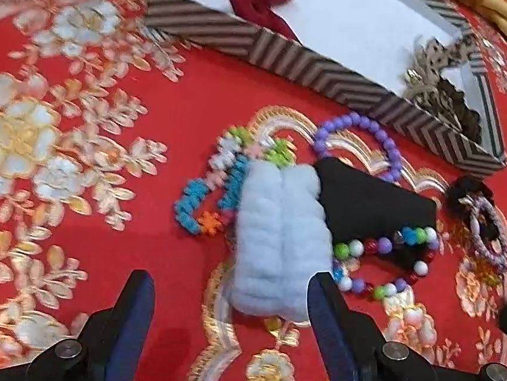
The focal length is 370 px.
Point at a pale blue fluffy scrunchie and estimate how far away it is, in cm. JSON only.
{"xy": [285, 244], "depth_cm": 17.1}
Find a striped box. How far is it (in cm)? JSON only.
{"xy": [169, 16], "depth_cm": 22.5}
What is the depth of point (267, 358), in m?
0.185
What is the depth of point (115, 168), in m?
0.198
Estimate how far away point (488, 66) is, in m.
0.397
